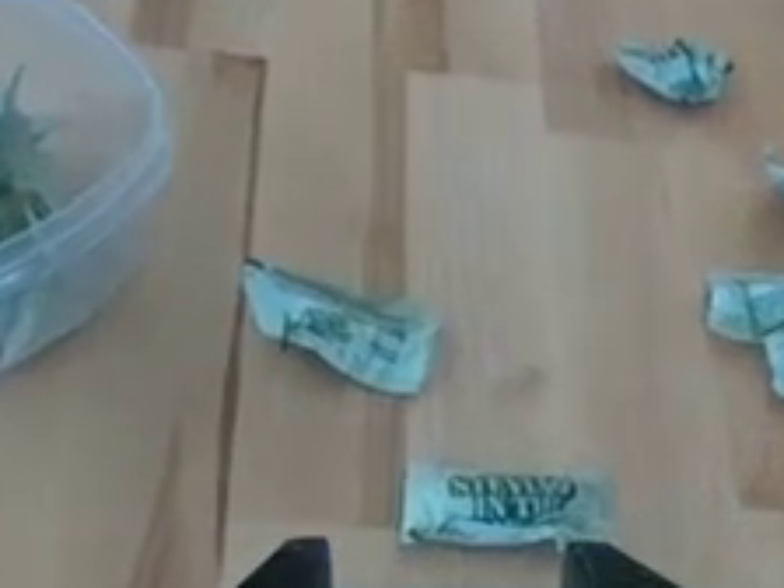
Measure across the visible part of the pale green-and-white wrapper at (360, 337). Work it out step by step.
Actual span ≈ 4.9 cm
Edge pixels: (250, 307), (432, 357)
Apparent span = √((432 − 250)² + (357 − 307)²) = 189 px
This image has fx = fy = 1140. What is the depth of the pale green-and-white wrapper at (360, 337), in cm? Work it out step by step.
Depth = focal length × actual span / apparent span = 1140 × 4.9 / 189 = 29.6 cm
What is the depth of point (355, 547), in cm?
27.3
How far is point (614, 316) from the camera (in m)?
0.316
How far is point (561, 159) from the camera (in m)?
0.344
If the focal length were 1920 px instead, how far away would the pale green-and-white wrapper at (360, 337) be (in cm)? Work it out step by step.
Depth = focal length × actual span / apparent span = 1920 × 4.9 / 189 = 49.8 cm
